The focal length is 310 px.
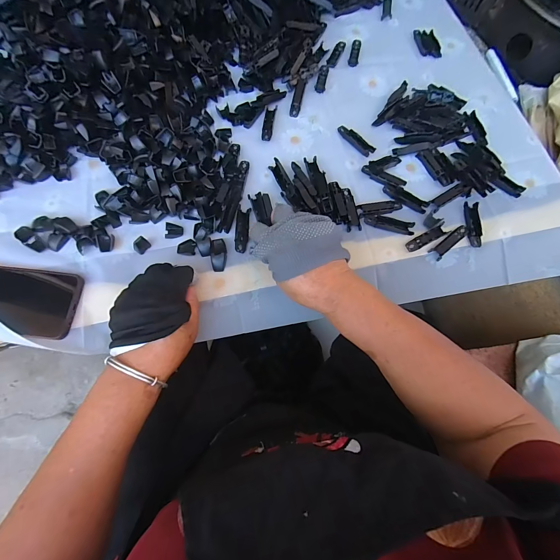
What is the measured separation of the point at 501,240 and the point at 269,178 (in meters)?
0.328

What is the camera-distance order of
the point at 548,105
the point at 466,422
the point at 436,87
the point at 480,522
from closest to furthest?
the point at 480,522
the point at 466,422
the point at 436,87
the point at 548,105

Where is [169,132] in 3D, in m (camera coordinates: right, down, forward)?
(-0.149, -0.199, 0.412)

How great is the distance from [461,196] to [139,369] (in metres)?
0.458

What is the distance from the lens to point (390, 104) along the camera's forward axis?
474mm

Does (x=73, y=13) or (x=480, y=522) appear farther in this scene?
(x=73, y=13)

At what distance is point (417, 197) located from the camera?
1.378ft

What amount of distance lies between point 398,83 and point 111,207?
1.574ft

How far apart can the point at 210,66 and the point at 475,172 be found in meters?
0.426

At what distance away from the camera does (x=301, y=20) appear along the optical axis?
0.510 m

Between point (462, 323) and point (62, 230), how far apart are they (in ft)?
2.780

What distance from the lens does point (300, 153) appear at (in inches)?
17.63

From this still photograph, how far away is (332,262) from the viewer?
1.076 ft

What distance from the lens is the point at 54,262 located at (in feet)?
1.231

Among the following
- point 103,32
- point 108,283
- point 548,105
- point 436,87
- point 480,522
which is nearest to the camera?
point 480,522

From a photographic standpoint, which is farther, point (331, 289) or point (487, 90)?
point (487, 90)

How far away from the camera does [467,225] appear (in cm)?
41.4

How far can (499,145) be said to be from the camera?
1.519 feet

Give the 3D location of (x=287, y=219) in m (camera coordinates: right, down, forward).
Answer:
(0.008, -0.068, 0.342)

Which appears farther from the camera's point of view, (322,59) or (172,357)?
(322,59)

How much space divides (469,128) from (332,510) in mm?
537

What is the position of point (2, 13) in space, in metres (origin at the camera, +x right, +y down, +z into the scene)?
(-0.398, -0.382, 0.439)

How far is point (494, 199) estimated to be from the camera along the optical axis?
0.424 meters
